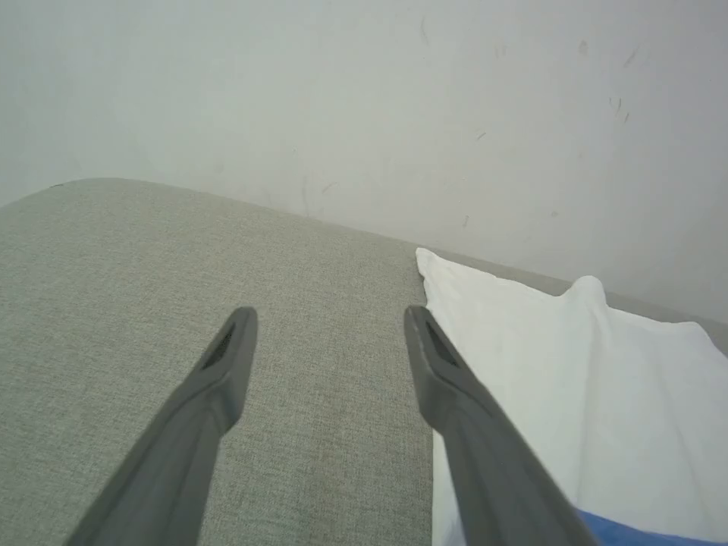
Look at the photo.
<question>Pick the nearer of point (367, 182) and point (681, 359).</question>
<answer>point (681, 359)</answer>
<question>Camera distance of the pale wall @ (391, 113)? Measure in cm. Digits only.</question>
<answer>54</answer>
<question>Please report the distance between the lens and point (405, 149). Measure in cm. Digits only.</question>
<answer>57</answer>
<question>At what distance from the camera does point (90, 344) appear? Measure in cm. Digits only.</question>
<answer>23</answer>
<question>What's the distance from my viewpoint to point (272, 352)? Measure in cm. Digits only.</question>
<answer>26</answer>
